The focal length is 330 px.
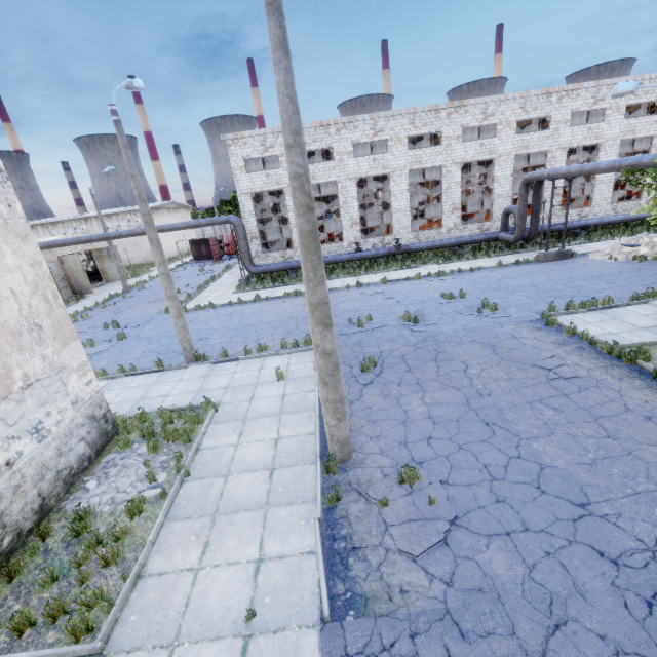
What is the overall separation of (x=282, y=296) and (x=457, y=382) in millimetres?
13647

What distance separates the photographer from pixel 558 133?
2731 cm

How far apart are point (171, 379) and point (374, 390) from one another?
756 cm

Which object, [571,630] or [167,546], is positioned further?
[167,546]

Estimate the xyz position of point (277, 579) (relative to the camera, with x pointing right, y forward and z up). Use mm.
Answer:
(-786, 5078, -3880)

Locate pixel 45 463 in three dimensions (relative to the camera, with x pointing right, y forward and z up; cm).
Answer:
(-602, 700, -287)

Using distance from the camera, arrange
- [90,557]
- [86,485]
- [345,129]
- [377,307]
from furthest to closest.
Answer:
[345,129] → [377,307] → [86,485] → [90,557]

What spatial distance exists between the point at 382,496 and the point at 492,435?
2964 millimetres

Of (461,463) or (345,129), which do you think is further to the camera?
(345,129)

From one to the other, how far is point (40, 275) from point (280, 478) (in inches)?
281

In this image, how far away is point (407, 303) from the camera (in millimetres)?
16734

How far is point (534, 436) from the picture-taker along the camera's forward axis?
712 centimetres

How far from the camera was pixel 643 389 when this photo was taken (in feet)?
26.5

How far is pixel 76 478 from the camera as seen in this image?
25.3ft

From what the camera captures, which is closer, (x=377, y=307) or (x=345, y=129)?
(x=377, y=307)

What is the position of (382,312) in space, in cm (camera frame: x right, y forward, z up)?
(261, 1593, 77)

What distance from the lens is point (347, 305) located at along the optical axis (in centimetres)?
1775

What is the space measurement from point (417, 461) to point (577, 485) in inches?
110

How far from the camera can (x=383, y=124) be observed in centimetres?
2650

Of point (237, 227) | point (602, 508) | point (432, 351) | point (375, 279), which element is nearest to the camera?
point (602, 508)

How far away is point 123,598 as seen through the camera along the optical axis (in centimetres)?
502

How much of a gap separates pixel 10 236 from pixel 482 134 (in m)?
51.0

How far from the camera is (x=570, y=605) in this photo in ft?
14.1
